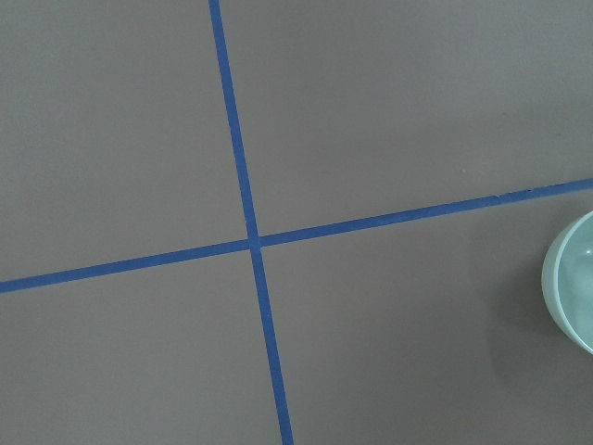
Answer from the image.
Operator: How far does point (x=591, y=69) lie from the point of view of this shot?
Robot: 422 millimetres
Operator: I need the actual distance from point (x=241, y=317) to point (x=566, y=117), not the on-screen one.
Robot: 367 millimetres
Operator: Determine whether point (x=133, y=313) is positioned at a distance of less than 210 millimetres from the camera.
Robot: nope
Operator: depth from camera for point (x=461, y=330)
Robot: 398 millimetres
